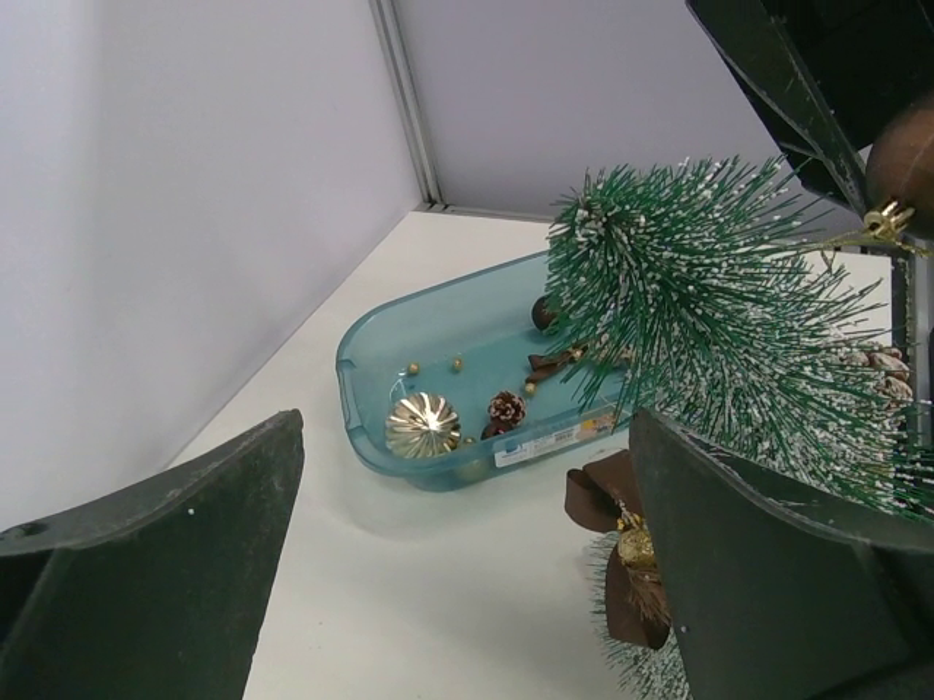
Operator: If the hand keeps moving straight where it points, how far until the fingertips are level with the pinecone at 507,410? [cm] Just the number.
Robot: 24.8
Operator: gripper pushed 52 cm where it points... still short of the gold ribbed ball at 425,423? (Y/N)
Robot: N
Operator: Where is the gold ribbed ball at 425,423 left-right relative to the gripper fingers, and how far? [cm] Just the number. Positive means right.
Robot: -4.3
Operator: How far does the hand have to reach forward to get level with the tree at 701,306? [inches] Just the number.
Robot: 0.7
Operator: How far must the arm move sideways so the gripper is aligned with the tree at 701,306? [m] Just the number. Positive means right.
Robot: 0.059
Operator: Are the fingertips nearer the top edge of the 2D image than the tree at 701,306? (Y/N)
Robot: N
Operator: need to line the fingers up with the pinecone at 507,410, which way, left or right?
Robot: right
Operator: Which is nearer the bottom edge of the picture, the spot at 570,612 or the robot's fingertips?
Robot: the spot at 570,612
